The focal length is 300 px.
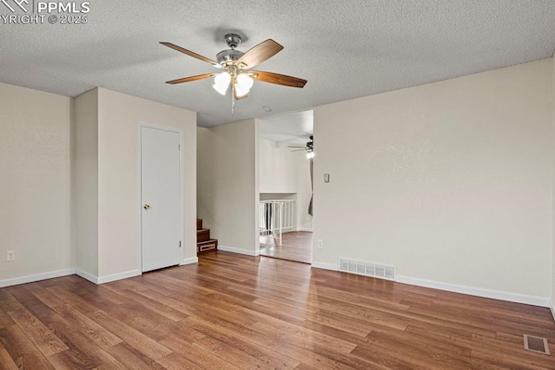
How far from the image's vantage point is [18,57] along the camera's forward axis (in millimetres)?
2938

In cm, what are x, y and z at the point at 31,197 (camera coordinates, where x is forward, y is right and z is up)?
(385, -323, -17)

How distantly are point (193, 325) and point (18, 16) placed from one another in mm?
2850

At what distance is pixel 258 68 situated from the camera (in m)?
3.30

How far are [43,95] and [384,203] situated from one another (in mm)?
4840

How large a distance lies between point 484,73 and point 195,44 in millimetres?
3133

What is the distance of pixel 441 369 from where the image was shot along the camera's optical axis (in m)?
2.02

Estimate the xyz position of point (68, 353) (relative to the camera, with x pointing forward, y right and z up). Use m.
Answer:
(2.15, -1.54, -1.24)

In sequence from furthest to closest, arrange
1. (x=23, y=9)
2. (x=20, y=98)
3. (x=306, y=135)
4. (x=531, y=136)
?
(x=306, y=135), (x=20, y=98), (x=531, y=136), (x=23, y=9)

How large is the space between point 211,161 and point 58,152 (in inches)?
107

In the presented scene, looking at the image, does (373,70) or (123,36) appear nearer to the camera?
(123,36)

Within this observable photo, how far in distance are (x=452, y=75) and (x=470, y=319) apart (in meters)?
2.62

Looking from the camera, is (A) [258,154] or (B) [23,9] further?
(A) [258,154]

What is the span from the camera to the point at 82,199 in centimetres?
409

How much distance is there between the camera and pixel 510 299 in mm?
3236

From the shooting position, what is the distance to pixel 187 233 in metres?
4.96

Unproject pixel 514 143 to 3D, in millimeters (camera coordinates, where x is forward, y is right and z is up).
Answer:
(3259, 2520, 442)

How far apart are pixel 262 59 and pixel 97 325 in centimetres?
269

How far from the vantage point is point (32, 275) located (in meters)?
3.84

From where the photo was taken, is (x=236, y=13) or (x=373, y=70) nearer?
(x=236, y=13)

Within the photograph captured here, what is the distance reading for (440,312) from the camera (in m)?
2.98

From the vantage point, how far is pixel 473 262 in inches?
136

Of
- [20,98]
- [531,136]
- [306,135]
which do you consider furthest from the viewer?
[306,135]
